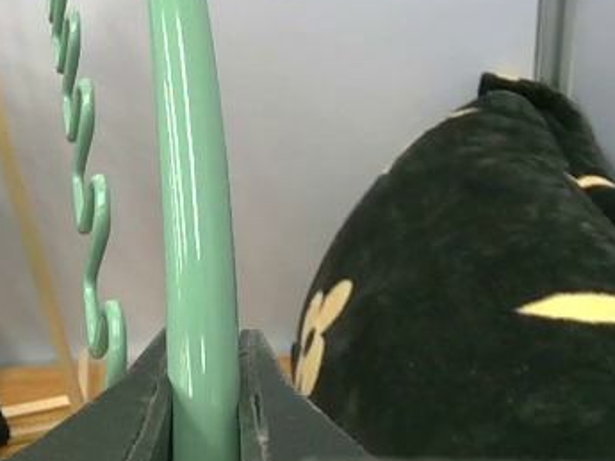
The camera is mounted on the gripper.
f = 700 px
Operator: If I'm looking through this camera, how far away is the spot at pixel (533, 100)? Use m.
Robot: 0.719m
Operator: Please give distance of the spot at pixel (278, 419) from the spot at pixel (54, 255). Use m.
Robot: 0.836m
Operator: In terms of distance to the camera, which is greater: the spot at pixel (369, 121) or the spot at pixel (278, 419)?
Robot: the spot at pixel (369, 121)
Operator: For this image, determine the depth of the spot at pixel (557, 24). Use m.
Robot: 0.720m
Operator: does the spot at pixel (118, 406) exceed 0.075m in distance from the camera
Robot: yes
